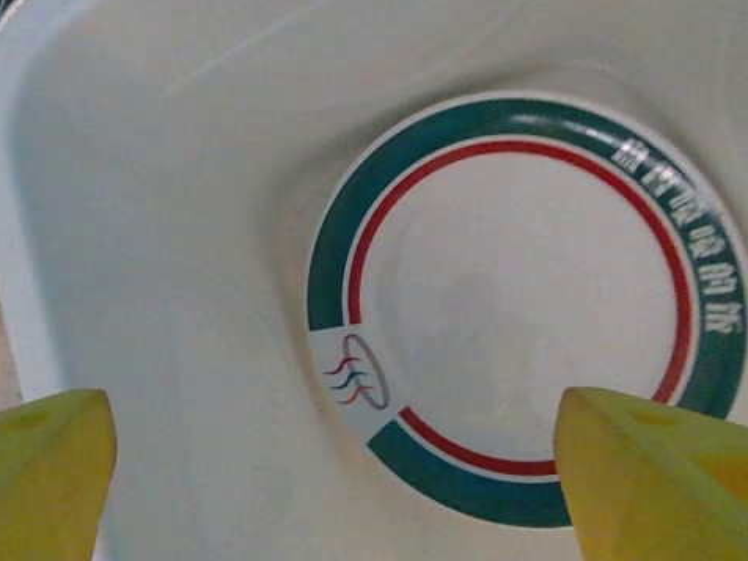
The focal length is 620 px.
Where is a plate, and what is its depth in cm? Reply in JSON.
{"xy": [519, 247], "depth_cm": 25.9}
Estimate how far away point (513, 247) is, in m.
0.26
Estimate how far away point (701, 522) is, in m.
0.06
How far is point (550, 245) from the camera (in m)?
0.26
